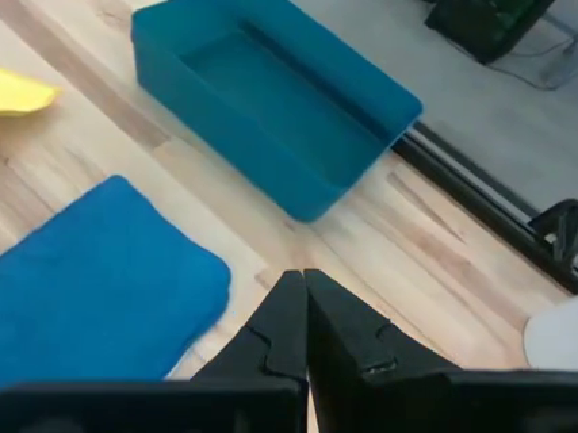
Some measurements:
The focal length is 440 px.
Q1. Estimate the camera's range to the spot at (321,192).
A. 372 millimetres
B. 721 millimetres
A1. A. 372 millimetres

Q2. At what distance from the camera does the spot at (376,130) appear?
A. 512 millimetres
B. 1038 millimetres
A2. A. 512 millimetres

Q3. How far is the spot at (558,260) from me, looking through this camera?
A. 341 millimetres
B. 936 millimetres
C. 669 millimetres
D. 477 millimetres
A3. D. 477 millimetres

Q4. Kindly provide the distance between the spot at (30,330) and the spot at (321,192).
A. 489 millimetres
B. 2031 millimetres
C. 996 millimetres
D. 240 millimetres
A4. D. 240 millimetres

